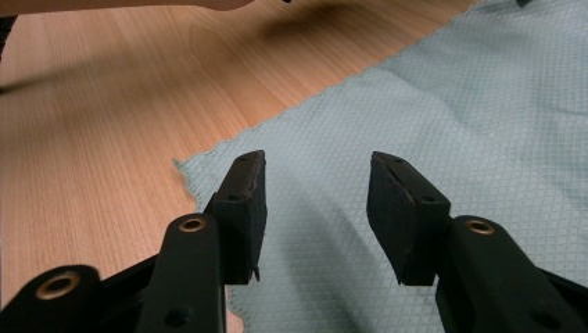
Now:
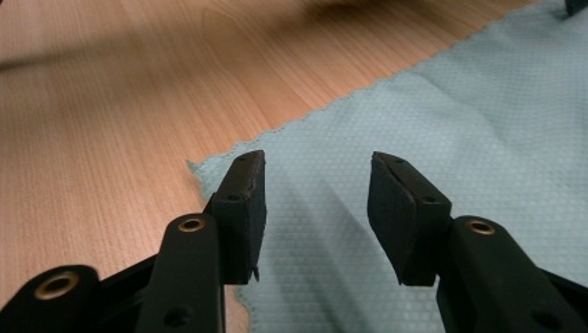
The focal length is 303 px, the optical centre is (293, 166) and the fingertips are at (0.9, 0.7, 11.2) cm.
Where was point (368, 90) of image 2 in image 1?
[338, 87]
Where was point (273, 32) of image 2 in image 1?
[254, 42]
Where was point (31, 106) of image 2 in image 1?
[39, 121]
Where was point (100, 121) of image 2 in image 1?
[99, 131]
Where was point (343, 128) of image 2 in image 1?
[315, 122]
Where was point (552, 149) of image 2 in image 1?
[508, 127]
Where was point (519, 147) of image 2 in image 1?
[478, 128]
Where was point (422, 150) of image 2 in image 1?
[386, 137]
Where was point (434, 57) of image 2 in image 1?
[401, 52]
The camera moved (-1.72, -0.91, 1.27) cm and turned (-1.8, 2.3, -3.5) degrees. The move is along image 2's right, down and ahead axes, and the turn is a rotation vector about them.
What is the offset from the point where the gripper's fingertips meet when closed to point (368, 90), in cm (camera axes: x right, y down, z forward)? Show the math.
Match in image 1: (338, 87)
Lens distortion: small
With the camera's turn undone = (338, 87) rotated by (1.8, -2.3, 3.5) degrees = (331, 80)
Shift in x = 331 - 368 = -37 px
Pixels from centre = 331 - 293 = 38 px
Depth = (focal length · move right - pixels from centre · move ahead) / shift = (303 · (-1.72) - 38 · 1.27) / (-37) = (-521.16 - 48.26) / (-37) = -569.42 / (-37) = 15.4 cm
Right of the camera = (x - centre x) · depth / focal length = (368 - 293) · 15.4 / 303 = 3.8 cm
Down from the camera = (y - centre y) · depth / focal length = (90 - 166) · 15.4 / 303 = -3.9 cm
Offset = (right, down, depth) - fingertips = (3.8, -3.9, 15.4) - (0.9, 0.7, 11.2) = (2.9, -4.6, 4.2) cm
If I closed now, would that point be between the fingertips? no
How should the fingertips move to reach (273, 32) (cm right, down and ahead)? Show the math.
Match in image 1: (254, 42)
Lens distortion: small
With the camera's turn undone = (254, 42) rotated by (1.8, -2.3, 3.5) degrees = (249, 27)
Shift in x = 249 - 273 = -24 px
Pixels from centre = 249 - 293 = -44 px
Depth = (focal length · move right - pixels from centre · move ahead) / shift = (303 · (-1.72) - (-44) · 1.27) / (-24) = (-521.16 - (-55.88)) / (-24) = -465.28 / (-24) = 19.4 cm
Right of the camera = (x - centre x) · depth / focal length = (273 - 293) · 19.4 / 303 = -1.3 cm
Down from the camera = (y - centre y) · depth / focal length = (32 - 166) · 19.4 / 303 = -8.6 cm
Offset = (right, down, depth) - fingertips = (-1.3, -8.6, 19.4) - (0.9, 0.7, 11.2) = (-2.2, -9.3, 8.2) cm
If I closed now, would that point be between the fingertips? no
